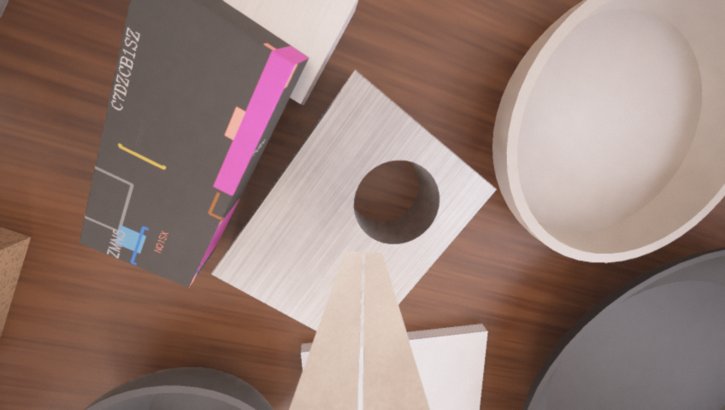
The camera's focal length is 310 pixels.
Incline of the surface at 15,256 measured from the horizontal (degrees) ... 90 deg
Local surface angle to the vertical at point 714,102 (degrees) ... 21 deg
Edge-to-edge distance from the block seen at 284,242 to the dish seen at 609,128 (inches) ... 0.4 in
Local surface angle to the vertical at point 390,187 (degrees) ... 90 deg
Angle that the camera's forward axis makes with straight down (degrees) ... 18 deg
